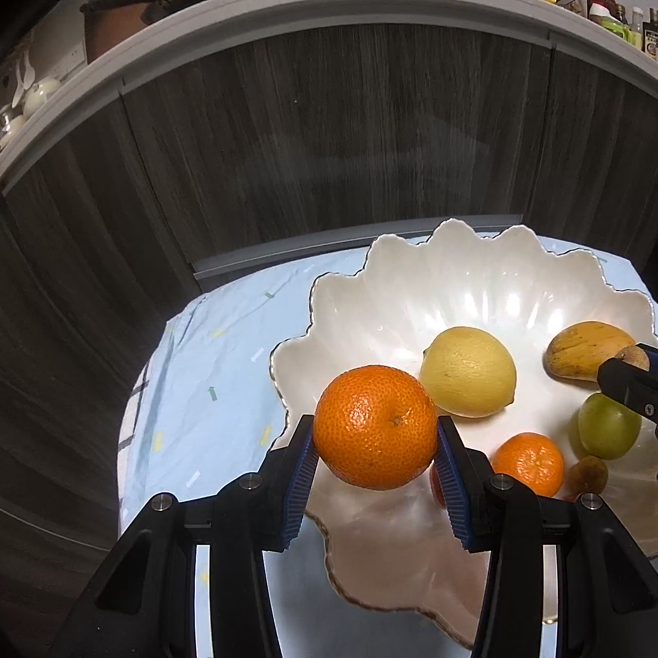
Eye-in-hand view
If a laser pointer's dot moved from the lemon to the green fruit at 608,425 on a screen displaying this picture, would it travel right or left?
right

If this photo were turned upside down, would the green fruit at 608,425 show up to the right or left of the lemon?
left

